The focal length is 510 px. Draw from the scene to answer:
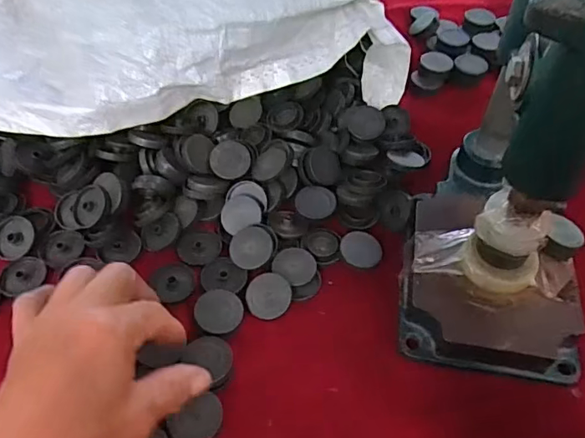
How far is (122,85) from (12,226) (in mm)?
139

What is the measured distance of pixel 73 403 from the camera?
8.78 inches

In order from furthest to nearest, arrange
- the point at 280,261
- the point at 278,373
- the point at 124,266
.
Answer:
1. the point at 280,261
2. the point at 278,373
3. the point at 124,266

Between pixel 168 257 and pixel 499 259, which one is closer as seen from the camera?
pixel 499 259

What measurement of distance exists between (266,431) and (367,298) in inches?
4.50

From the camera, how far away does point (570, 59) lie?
0.225 metres

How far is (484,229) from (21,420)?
0.881 feet

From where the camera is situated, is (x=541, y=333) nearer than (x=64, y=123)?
Yes

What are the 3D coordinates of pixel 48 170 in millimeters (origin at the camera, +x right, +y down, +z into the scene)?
(-200, -39, 417)

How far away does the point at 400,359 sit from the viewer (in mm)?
340

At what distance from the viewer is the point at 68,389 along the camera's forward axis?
0.225 m

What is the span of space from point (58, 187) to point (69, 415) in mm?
245

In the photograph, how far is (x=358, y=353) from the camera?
0.344 m

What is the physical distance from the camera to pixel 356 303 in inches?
14.41

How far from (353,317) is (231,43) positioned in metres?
0.229

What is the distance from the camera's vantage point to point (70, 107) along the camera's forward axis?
0.394 meters

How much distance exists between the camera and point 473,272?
1.126ft

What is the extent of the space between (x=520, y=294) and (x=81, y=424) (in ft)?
0.895

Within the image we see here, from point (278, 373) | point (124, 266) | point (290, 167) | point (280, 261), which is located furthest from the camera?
point (290, 167)

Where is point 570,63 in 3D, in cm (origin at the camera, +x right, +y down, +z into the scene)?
(12.3, -6.9, 22.6)

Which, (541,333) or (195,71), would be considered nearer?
(541,333)

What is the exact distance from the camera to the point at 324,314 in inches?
14.22

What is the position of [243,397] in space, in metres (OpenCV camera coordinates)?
(-0.031, 0.114, 0.327)
